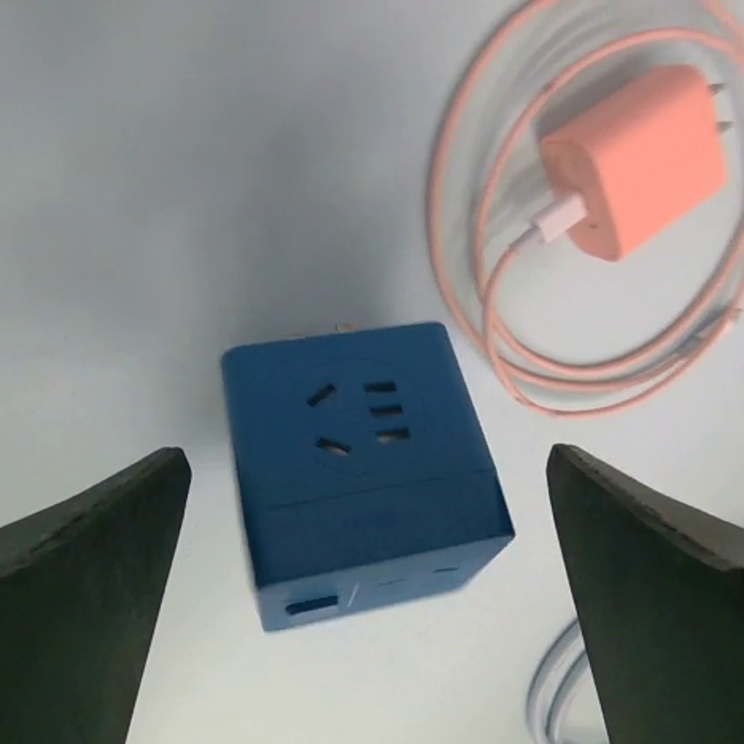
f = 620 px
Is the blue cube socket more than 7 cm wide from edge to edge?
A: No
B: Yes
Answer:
A
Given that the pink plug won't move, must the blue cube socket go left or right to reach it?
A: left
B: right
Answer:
B
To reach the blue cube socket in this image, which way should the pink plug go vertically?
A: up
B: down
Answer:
B
